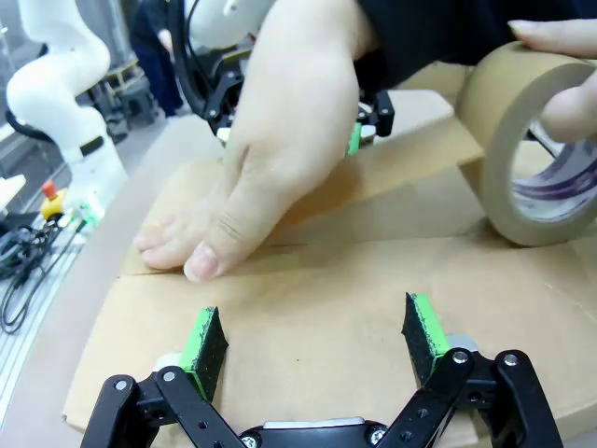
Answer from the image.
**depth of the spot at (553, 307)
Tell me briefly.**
The spot at (553, 307) has a depth from the camera of 13.0 centimeters.

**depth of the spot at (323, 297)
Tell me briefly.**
The spot at (323, 297) has a depth from the camera of 15.9 centimeters.

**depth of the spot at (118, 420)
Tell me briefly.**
The spot at (118, 420) has a depth from the camera of 7.8 centimeters.

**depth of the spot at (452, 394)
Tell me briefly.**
The spot at (452, 394) has a depth from the camera of 8.1 centimeters.

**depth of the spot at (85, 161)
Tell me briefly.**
The spot at (85, 161) has a depth from the camera of 56.0 centimeters.

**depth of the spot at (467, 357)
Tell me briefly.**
The spot at (467, 357) has a depth from the camera of 9.3 centimeters.

